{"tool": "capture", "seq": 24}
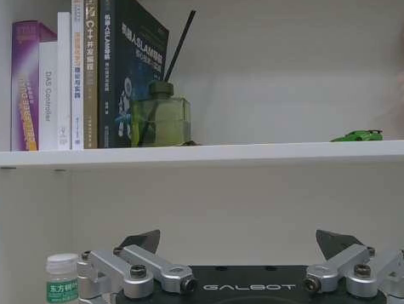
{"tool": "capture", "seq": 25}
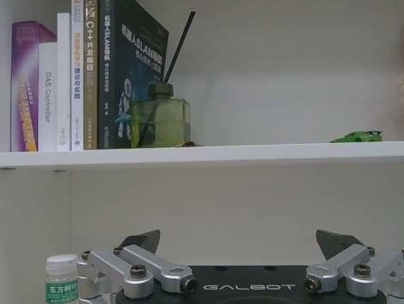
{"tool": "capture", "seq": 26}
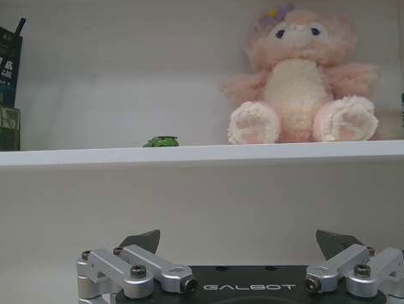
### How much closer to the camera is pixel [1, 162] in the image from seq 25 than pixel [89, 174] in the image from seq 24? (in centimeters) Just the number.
23.2

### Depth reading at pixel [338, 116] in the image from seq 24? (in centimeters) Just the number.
63.4

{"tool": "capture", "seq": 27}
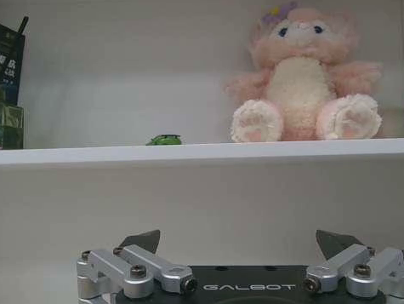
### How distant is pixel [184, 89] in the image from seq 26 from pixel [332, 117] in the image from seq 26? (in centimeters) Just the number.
32.6

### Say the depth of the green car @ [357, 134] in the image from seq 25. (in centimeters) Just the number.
47.7

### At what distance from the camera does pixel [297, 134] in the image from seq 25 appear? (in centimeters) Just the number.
64.2

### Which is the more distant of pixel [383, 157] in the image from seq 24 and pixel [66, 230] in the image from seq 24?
pixel [66, 230] in the image from seq 24

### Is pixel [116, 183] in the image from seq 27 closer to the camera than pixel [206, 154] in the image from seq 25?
No.

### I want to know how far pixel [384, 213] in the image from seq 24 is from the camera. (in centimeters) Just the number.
61.0

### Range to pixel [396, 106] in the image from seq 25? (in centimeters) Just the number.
62.2

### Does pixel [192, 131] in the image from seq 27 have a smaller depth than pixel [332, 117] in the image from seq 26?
No.

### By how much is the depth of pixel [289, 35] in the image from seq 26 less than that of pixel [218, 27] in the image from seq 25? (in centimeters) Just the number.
13.4

